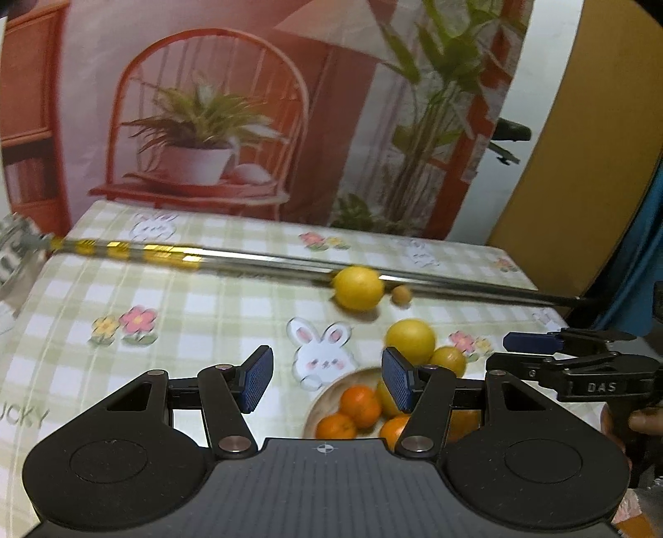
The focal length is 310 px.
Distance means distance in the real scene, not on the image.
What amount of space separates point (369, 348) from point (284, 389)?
0.371ft

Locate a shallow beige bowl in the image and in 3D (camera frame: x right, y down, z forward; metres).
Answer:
(327, 391), at (0.001, 0.099, 0.262)

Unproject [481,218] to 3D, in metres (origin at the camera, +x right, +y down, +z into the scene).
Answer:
(0.692, -0.272, 1.244)

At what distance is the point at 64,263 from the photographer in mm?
303

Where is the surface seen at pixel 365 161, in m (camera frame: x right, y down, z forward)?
(0.088, -0.270, 0.670)

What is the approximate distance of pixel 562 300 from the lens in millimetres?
544

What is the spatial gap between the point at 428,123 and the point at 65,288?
0.757m

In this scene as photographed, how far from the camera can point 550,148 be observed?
53.6cm

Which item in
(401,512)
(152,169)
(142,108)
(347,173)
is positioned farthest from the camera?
(347,173)

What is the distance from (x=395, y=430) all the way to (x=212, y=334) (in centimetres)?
20.3

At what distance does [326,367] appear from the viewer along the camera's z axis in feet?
1.022

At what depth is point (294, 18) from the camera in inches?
16.40

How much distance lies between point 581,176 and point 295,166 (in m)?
0.670

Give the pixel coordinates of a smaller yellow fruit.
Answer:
(450, 360)

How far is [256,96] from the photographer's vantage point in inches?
20.06

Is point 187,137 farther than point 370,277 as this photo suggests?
Yes

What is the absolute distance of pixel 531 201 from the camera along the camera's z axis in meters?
0.615

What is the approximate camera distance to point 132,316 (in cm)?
28.7
